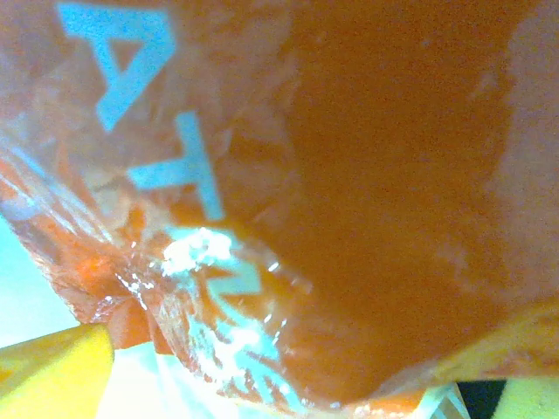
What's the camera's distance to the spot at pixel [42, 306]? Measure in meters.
Depth: 0.195 meters.

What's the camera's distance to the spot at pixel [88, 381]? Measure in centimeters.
Maybe 8.3 centimeters.

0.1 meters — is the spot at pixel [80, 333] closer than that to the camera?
Yes

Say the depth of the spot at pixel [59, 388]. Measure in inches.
Close to 2.9 inches.

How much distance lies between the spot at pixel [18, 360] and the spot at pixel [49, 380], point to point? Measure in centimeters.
Best guess: 0.8 centimeters.

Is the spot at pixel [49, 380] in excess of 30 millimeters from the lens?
Yes

